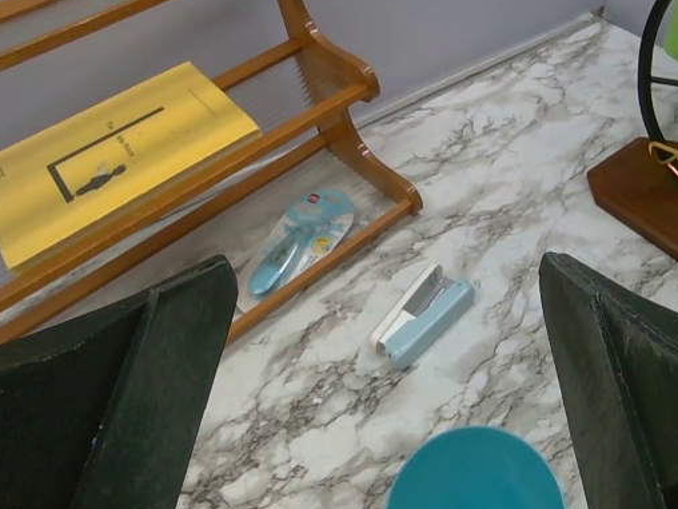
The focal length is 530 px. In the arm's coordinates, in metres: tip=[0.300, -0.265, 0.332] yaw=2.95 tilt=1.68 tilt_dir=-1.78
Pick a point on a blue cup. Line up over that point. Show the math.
Blue cup: pixel (477, 468)
Spot straight below the gripper: (435, 469)
Error right in the picture ≈ 0.021 m
Error up in the picture ≈ 0.004 m
Picture right, in the arm's axes = (cos(yaw), sin(yaw)) = (cos(2.95), sin(2.95)) = (-0.982, 0.190)
Picture up, in the arm's axes = (-sin(yaw), cos(yaw)) = (-0.190, -0.982)
Move = error right × picture right + error up × picture up = 0.021 × (-0.982, 0.190) + 0.004 × (-0.190, -0.982) = (-0.021, 0.000) m
New position = tip + move = (0.300, -0.265) + (-0.021, 0.000) = (0.279, -0.265) m
Length of the move = √((-0.021)² + 0.000²) = 0.021 m
Already lined up (within 0.02 m)? 0.021 ≥ 0.02, so no
